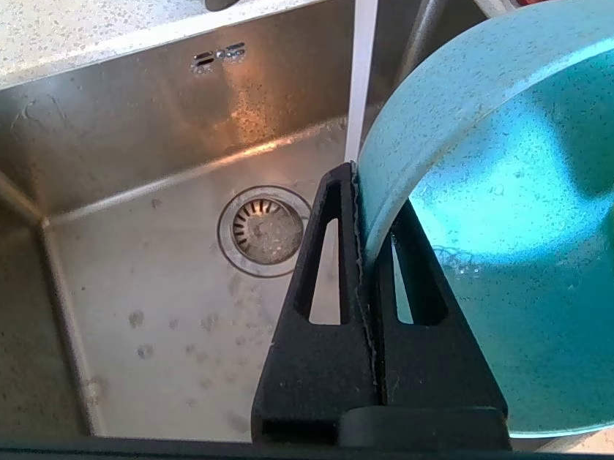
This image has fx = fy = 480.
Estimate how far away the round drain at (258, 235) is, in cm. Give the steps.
Physical size: about 11.2 cm
Edge pixels: (248, 273), (273, 186)
Size in pixels = sqrt((273 - 248)^2 + (273 - 186)^2) = 91 px
Distance = focal length * physical size / size in pixels = 480 * 11.2 / 91 = 59.1 cm
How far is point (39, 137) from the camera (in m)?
0.442
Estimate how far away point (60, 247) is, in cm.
53.6
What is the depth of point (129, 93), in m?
0.445
